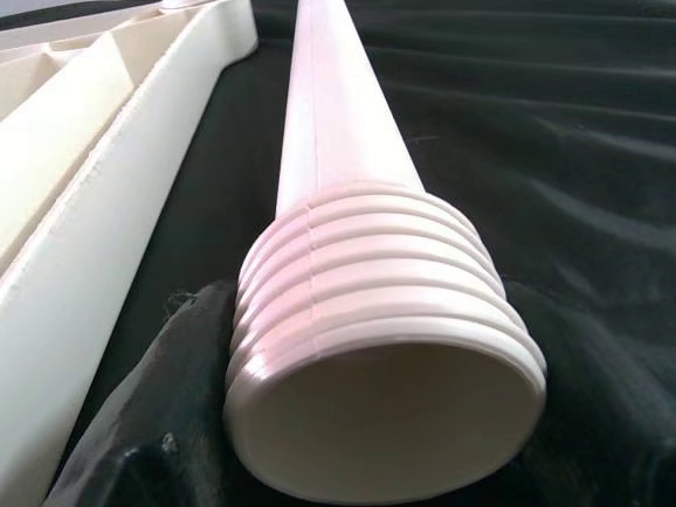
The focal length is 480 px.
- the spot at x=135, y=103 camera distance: 0.158 meters
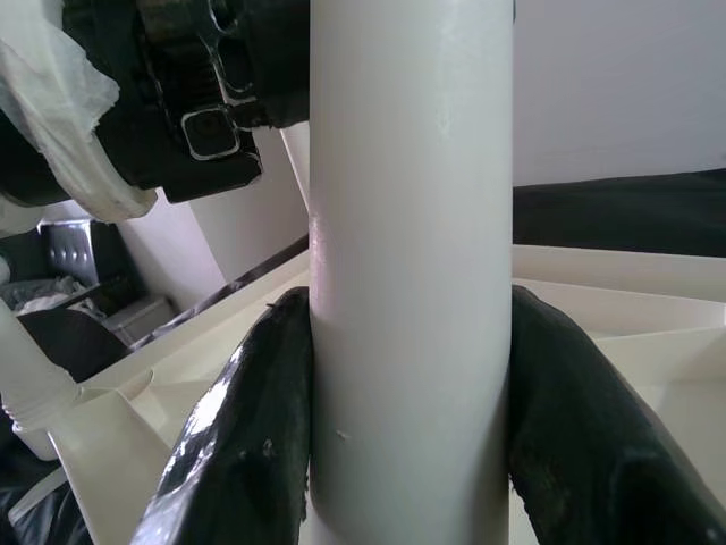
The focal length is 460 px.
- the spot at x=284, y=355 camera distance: 0.071 meters
